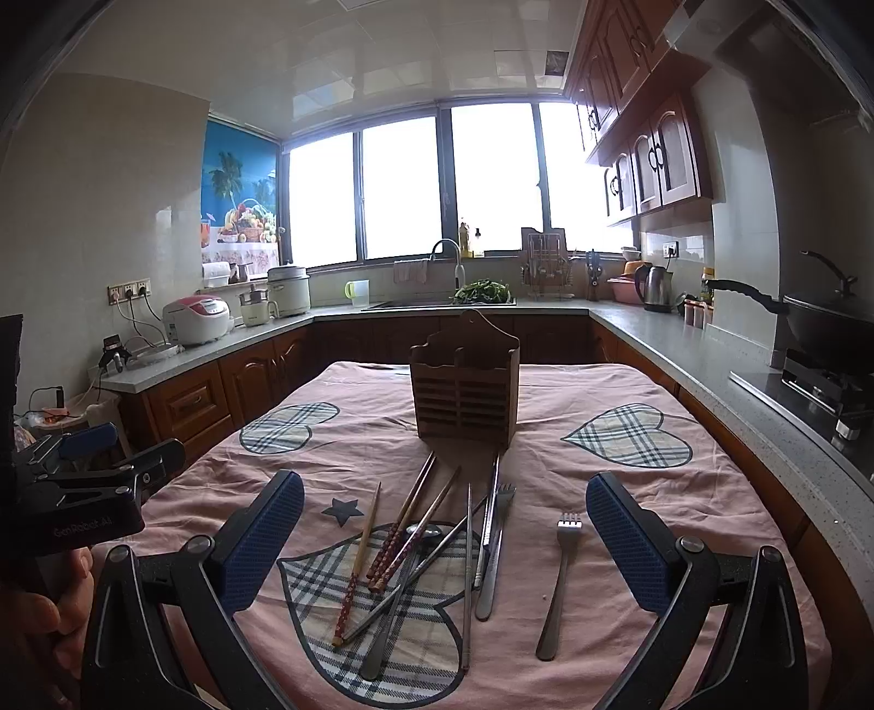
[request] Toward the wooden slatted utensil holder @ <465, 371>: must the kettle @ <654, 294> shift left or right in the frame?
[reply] Left.
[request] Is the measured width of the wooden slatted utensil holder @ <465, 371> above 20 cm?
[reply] No.
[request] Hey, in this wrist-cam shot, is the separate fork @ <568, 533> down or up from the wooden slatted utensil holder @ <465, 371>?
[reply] Down.
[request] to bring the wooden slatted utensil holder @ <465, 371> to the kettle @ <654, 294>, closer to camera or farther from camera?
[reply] Farther.
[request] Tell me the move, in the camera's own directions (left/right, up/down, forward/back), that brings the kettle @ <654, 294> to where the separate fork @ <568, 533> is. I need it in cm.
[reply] 89.1 cm left, 53.5 cm down, 108.4 cm back.
